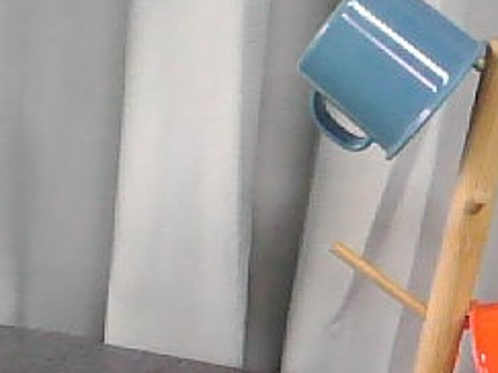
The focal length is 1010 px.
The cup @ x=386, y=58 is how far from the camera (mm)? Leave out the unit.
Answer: 470
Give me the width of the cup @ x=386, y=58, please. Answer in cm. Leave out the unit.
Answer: 6.6
